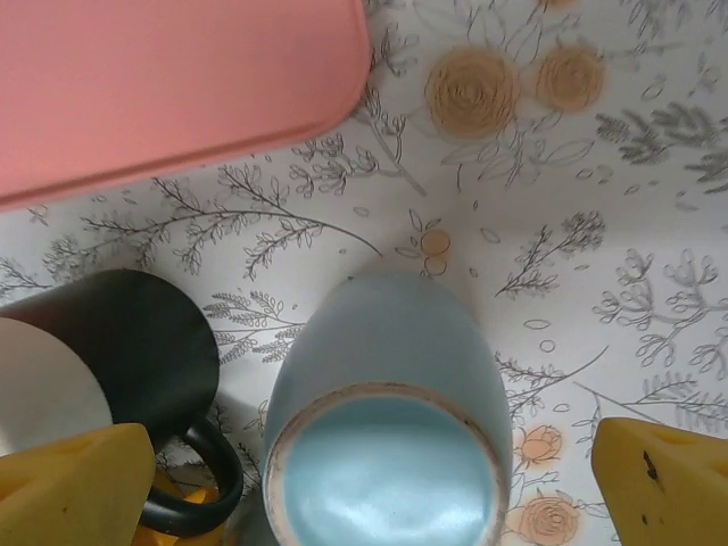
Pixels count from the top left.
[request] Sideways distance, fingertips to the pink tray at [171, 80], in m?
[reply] 0.09 m to the left
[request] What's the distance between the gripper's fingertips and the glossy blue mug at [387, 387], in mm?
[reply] 12 mm
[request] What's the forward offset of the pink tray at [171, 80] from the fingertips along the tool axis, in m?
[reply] 0.14 m
